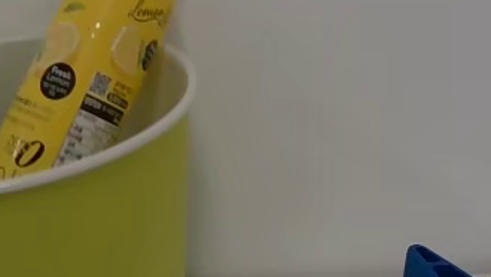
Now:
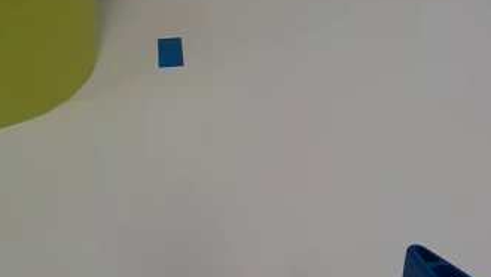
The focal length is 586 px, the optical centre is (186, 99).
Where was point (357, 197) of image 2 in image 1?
out of view
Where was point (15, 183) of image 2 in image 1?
out of view
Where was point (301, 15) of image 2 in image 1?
out of view
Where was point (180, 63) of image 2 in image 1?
out of view
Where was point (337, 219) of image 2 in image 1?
out of view
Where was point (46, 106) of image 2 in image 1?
out of view
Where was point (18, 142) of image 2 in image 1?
out of view
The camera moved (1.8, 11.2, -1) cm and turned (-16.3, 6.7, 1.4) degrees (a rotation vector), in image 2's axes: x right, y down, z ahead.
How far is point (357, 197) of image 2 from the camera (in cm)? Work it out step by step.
Same point in image 1: out of view, so can't triangulate
Estimated depth: about 33.7 cm
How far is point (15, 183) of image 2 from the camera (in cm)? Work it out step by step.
Same point in image 1: out of view, so can't triangulate
Estimated depth: about 35.2 cm
